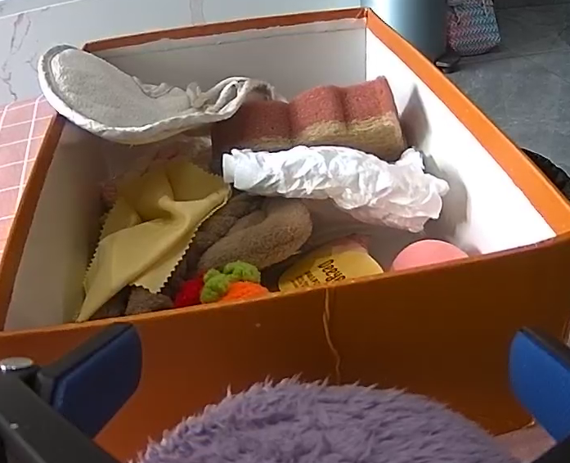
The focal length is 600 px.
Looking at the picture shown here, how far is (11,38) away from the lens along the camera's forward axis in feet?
4.649

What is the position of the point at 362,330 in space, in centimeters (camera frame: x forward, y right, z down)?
(22.2, 2.8, 3.7)

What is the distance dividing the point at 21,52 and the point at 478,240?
1.447m

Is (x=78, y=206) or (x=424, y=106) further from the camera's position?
(x=424, y=106)

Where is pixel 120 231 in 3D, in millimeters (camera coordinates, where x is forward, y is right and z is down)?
(335, -92, 1)

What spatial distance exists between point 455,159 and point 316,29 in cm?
15.3

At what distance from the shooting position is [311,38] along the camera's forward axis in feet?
1.405

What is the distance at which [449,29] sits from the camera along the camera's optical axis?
5.313ft

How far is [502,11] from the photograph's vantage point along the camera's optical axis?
2023 mm

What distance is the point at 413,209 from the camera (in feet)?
1.111

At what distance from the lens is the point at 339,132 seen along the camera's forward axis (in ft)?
1.237

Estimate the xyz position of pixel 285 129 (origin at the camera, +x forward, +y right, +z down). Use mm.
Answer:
(390, 0, -65)

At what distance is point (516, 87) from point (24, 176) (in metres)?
1.382

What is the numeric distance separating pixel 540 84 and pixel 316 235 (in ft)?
4.670

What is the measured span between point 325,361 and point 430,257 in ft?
0.422

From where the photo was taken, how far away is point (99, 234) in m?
0.376

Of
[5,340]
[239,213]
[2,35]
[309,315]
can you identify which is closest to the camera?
[5,340]

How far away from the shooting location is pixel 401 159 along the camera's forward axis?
0.379m

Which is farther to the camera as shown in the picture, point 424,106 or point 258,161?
point 424,106

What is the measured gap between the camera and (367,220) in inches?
13.95

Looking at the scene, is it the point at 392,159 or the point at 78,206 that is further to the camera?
the point at 392,159

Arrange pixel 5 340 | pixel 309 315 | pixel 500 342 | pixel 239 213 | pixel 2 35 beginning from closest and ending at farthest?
pixel 5 340 < pixel 309 315 < pixel 500 342 < pixel 239 213 < pixel 2 35
